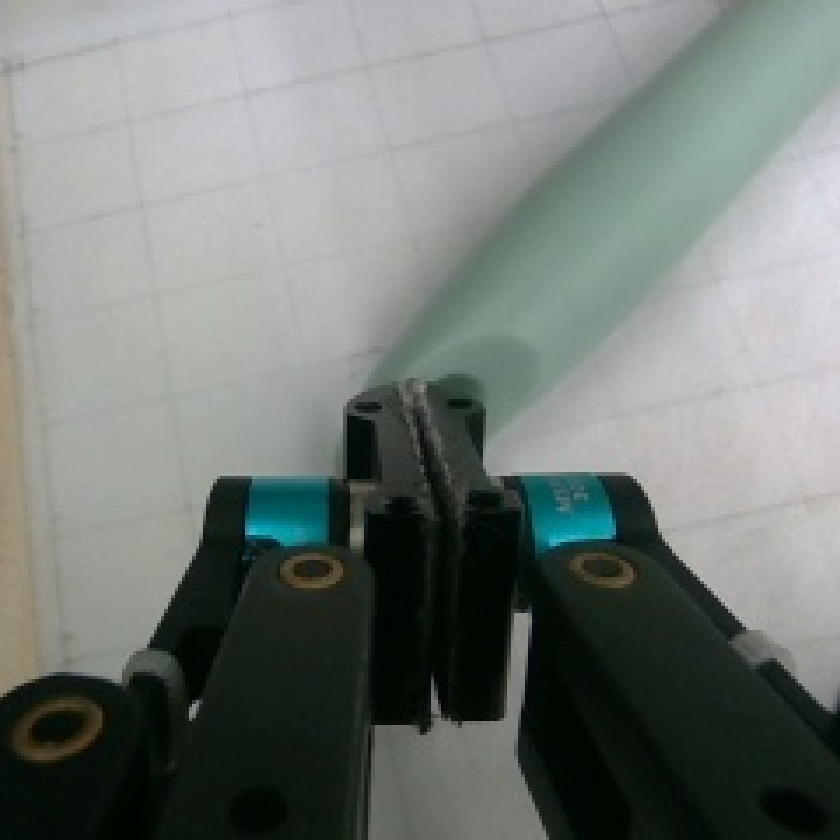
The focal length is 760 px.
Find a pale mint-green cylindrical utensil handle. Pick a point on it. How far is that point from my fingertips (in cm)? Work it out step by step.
Where the fingertips would meet: at (390, 463), depth ≈ 11.2 cm
Pale mint-green cylindrical utensil handle: at (610, 218), depth ≈ 12.1 cm
Forward = object depth − fingertip depth = 12.1 − 11.2 = 0.9 cm
Right of the fingertips ≈ 3.6 cm
Down from the fingertips ≈ -3.9 cm
Straight-line distance = √(forward² + right² + down²) = √(0.9² + 3.6² + (-3.9)²) = 5.4 cm
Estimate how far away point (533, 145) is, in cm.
14.2
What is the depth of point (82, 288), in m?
0.140
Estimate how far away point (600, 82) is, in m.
0.144
